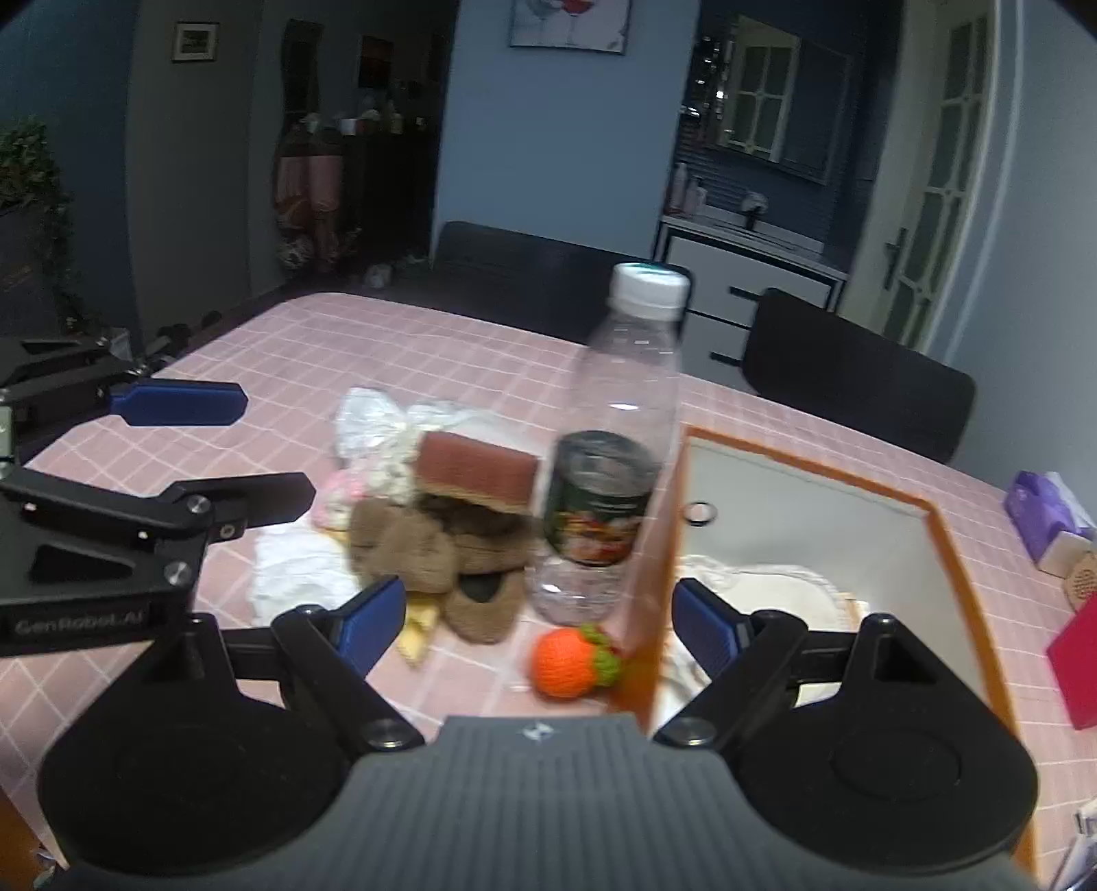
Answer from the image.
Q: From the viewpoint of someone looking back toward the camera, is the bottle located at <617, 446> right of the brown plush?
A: no
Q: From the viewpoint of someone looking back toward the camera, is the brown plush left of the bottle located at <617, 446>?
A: no
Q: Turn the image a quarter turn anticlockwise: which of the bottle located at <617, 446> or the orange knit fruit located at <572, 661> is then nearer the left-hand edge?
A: the bottle
